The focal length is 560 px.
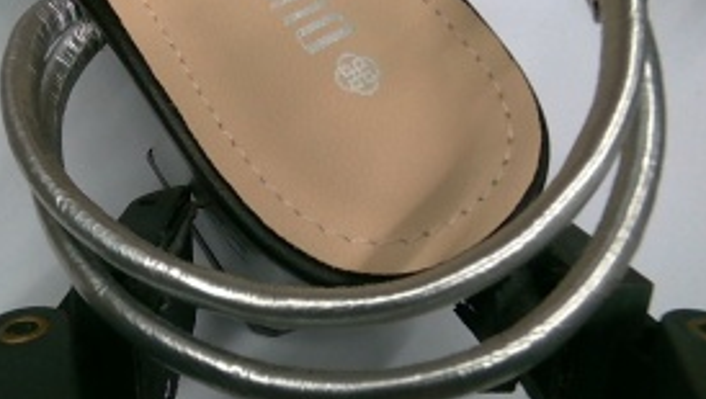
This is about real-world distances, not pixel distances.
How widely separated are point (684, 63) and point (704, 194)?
0.040m

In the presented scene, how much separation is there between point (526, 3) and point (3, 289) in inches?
5.97

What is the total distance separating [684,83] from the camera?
0.546 feet

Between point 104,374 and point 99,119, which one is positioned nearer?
point 104,374

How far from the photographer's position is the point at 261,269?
0.104m

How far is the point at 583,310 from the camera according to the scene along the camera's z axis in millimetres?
67

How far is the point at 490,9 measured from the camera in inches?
6.29

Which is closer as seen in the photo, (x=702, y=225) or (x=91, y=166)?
(x=91, y=166)

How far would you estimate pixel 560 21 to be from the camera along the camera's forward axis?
16.4 cm

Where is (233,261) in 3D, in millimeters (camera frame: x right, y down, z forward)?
(-23, 12, 103)

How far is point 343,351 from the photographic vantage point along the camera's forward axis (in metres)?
0.104

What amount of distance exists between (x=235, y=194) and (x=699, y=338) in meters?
0.059

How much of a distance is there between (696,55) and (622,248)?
0.131 meters

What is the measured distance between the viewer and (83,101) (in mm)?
124

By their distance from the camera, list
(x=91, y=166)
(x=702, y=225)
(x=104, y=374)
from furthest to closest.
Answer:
(x=702, y=225), (x=91, y=166), (x=104, y=374)

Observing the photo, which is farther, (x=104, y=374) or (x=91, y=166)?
(x=91, y=166)

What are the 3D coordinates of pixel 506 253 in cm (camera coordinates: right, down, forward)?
(1.7, 0.6, 6.5)

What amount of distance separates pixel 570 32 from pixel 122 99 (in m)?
0.122

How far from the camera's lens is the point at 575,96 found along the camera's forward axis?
15.7 centimetres

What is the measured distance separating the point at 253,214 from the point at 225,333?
0.108 feet

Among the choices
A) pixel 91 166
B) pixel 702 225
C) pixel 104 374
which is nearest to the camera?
pixel 104 374

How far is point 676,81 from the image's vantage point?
166mm

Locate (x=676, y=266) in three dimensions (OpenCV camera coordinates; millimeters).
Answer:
(78, 16, 147)
